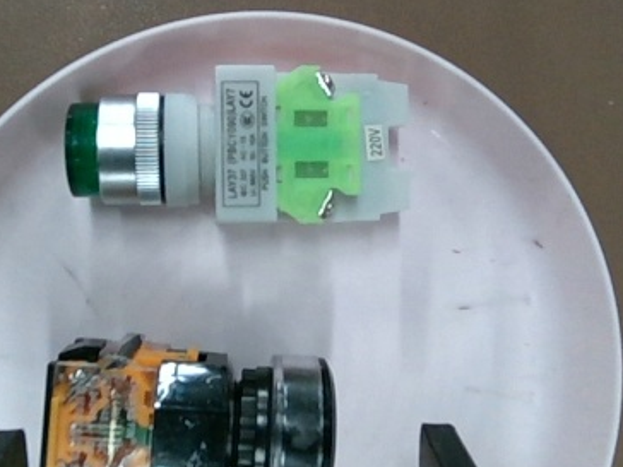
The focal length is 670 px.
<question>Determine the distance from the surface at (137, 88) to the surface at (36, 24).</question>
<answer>0.035 m</answer>
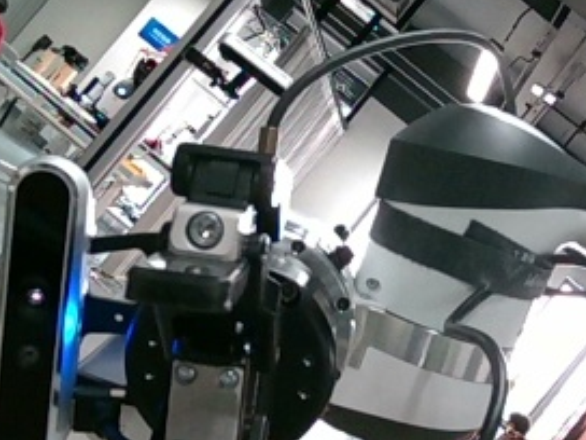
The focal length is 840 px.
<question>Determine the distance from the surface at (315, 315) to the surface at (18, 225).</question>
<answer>0.103 m</answer>
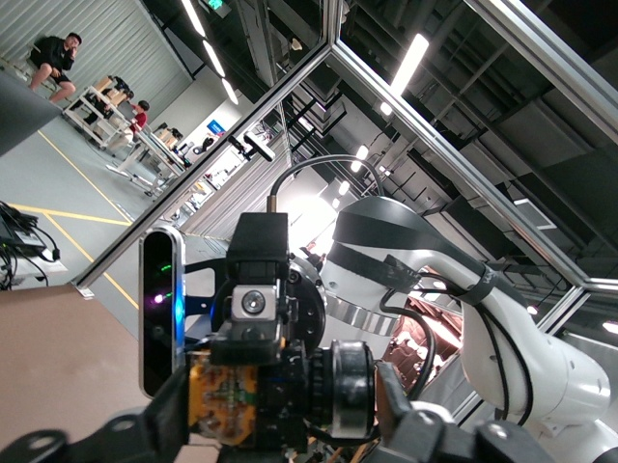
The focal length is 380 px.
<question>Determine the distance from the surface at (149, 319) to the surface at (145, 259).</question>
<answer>0.031 m</answer>
